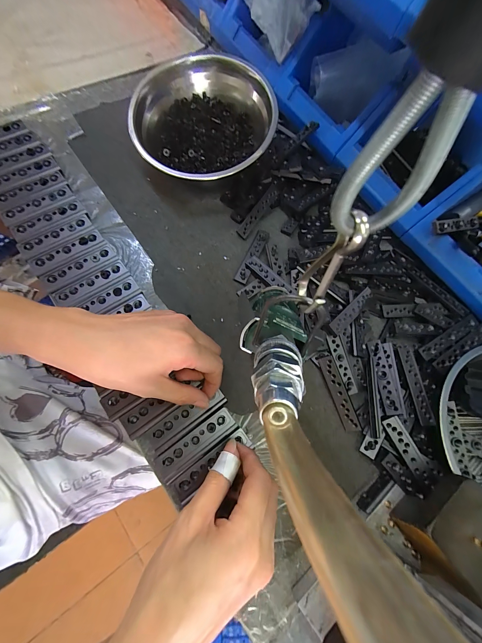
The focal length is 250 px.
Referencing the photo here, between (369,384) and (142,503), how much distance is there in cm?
98.5

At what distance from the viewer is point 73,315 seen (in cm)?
21.6

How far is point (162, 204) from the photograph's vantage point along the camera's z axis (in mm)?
360

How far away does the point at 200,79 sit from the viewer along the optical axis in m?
0.365

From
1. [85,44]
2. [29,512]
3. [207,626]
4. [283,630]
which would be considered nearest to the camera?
[207,626]

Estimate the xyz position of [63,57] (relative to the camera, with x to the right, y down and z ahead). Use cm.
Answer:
(-29.5, -43.9, 41.9)

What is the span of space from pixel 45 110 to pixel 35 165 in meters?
0.114

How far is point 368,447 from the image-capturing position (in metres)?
0.279

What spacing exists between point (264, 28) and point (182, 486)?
61.2 cm

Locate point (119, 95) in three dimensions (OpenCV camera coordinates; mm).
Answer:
(-198, -367, 411)

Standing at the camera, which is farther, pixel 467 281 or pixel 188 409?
pixel 467 281

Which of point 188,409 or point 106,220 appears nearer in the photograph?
point 188,409

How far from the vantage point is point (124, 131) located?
0.388 m

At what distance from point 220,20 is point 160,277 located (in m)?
0.465

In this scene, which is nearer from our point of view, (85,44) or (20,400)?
(20,400)

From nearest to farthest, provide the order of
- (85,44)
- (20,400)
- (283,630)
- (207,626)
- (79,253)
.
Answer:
(207,626) < (283,630) < (79,253) < (20,400) < (85,44)

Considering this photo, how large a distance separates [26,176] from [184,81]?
25.4 centimetres

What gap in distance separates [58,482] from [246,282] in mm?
409

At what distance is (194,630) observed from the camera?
158 millimetres

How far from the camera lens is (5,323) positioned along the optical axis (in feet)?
0.664

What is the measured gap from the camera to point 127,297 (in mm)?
310

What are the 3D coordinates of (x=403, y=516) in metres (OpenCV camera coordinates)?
(0.153, 0.184, 0.238)

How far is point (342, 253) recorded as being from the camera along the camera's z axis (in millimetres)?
66
